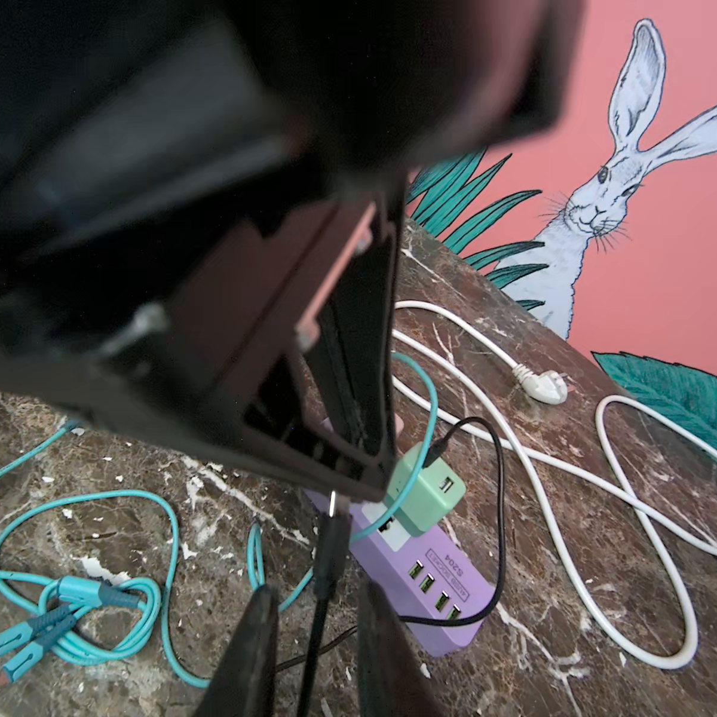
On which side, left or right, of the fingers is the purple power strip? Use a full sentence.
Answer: To line up with the purple power strip, the gripper must shift right.
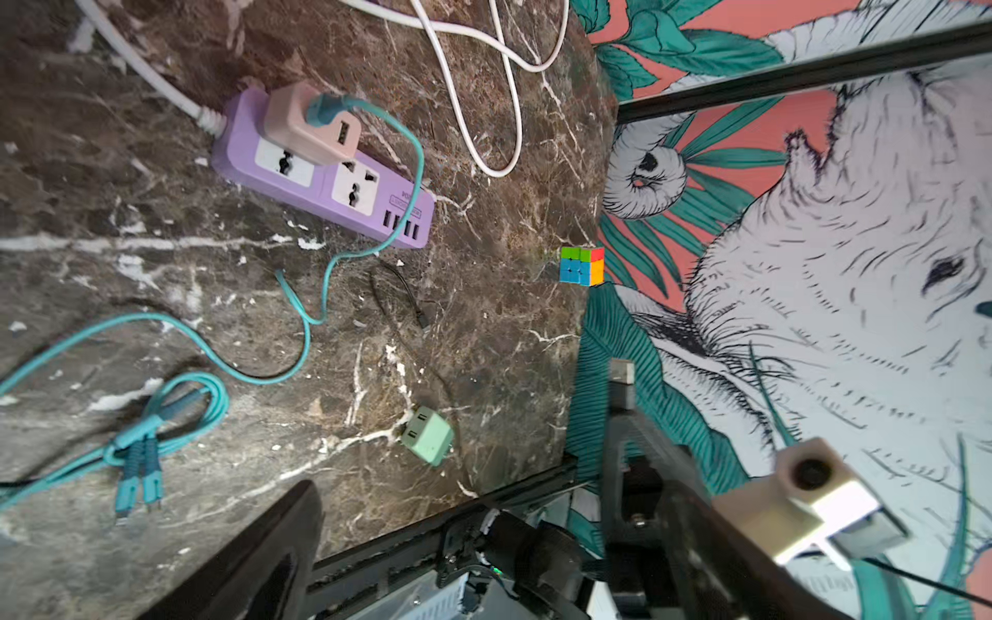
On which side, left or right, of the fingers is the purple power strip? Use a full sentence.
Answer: To line up with the purple power strip, the gripper must shift left.
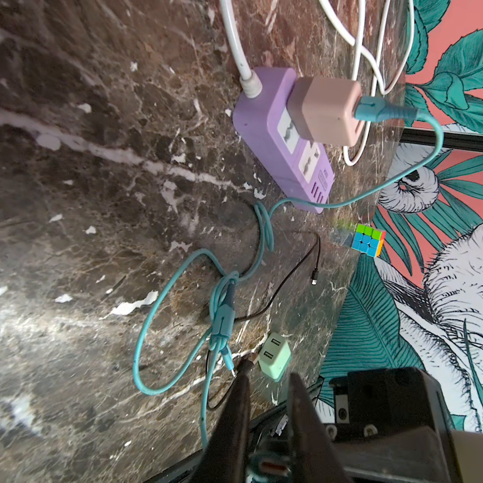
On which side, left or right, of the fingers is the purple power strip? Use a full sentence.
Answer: To line up with the purple power strip, the gripper must shift right.
